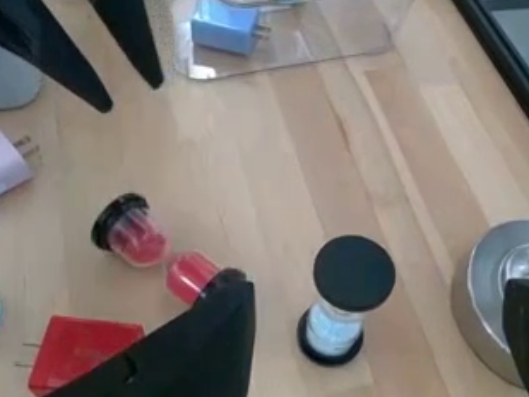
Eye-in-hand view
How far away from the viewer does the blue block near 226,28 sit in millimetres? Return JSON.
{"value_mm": 515}

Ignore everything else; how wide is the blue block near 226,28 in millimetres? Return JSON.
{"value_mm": 42}

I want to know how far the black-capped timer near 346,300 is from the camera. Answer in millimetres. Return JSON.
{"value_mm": 303}

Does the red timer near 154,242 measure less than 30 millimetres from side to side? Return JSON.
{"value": false}

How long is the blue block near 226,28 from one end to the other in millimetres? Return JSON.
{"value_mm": 61}

